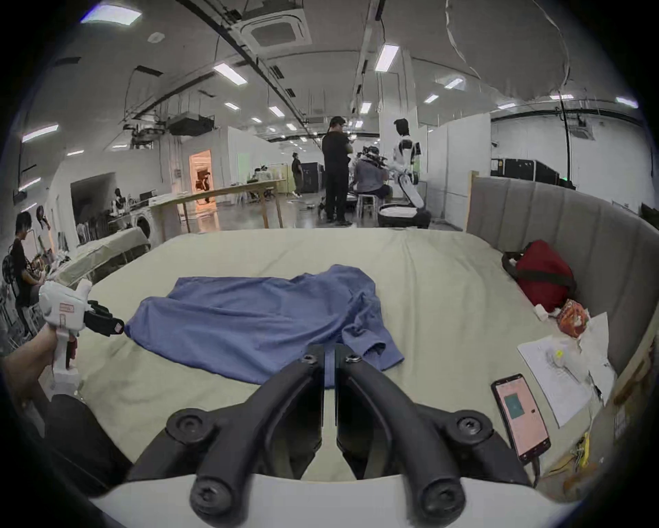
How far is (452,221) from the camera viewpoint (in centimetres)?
273.9

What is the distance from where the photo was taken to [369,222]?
3202 millimetres

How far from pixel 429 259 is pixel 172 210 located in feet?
10.36

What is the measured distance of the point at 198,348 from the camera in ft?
0.98

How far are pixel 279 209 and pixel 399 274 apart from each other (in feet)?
7.35

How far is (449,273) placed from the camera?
546 mm

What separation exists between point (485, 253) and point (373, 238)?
524 millimetres

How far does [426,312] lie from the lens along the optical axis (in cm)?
39.4

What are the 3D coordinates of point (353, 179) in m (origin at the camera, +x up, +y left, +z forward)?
(1.382, -0.394, 2.982)

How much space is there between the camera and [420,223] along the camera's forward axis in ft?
7.51

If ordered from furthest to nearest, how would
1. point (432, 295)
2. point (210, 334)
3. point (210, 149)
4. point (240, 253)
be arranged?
point (210, 149) → point (240, 253) → point (432, 295) → point (210, 334)

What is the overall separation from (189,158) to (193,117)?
1948 mm

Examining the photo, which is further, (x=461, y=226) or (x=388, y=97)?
(x=388, y=97)

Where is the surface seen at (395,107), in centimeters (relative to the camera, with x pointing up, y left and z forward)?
(461.6, -195.0, 429.6)

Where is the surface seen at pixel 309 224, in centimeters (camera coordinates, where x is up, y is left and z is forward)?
(65.8, 32.8, 315.9)

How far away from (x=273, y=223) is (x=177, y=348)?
136.75 inches

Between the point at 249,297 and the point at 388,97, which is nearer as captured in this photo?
the point at 249,297

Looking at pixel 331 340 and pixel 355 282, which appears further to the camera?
pixel 355 282

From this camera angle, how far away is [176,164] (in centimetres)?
530.5

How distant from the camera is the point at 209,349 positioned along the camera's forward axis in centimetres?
30.2

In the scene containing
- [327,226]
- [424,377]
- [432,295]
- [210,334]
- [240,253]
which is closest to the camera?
[424,377]

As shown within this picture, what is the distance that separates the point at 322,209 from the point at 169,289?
3271 mm

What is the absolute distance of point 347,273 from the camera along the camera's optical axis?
19.71 inches
